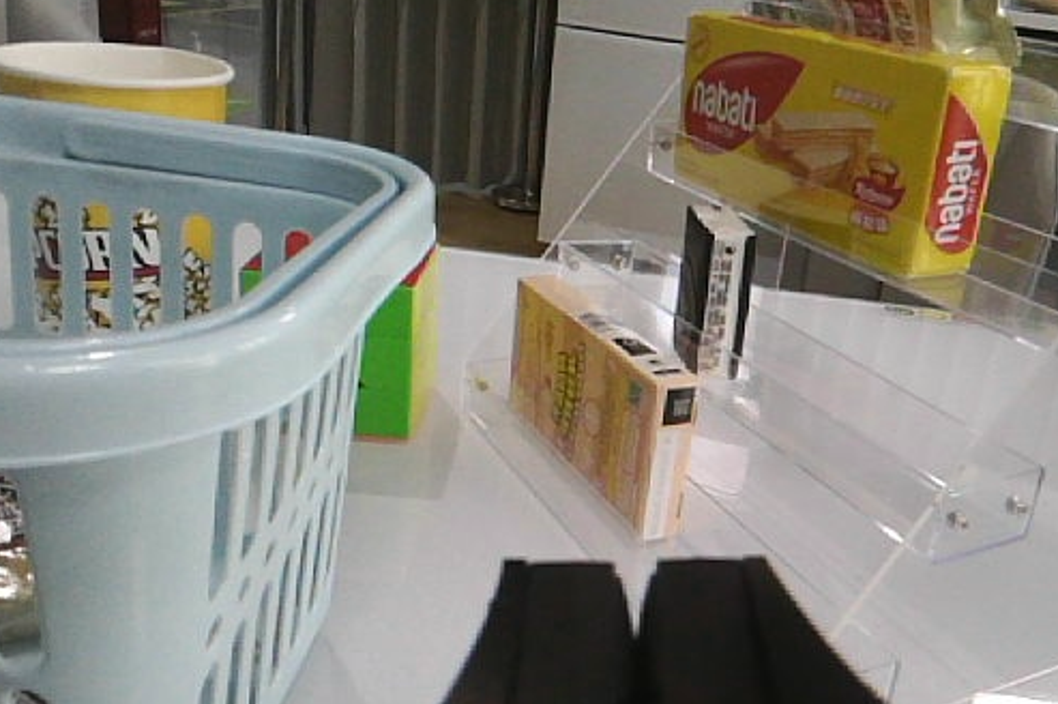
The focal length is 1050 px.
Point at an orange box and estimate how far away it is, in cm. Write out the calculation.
Location: (859, 142)
Edges: (815, 239), (853, 38)
Size in the image = sqrt((853 - 815)^2 + (239 - 38)^2) = 205 px
Physical size: about 9.2 cm
Depth = focal length * physical size / size in the image = 1050 * 9.2 / 205 = 47.1 cm
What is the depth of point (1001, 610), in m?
0.497
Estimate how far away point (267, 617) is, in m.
0.325
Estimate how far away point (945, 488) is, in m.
0.371
